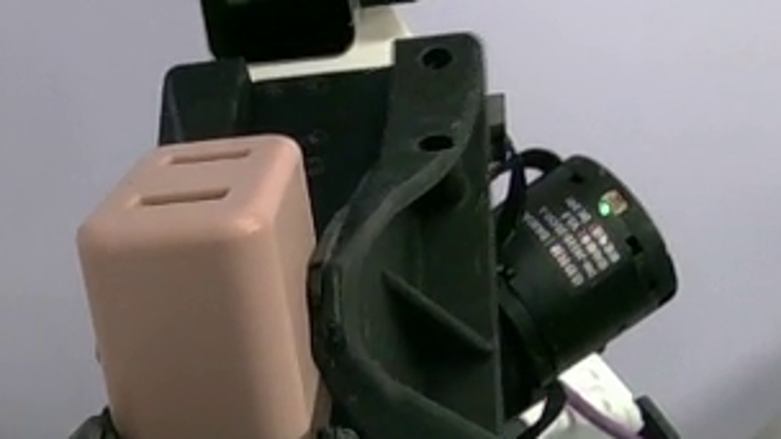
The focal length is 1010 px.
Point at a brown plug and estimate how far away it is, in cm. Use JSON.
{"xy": [196, 252], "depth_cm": 12.2}
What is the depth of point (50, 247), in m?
0.798
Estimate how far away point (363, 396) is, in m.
0.161
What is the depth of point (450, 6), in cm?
74.6
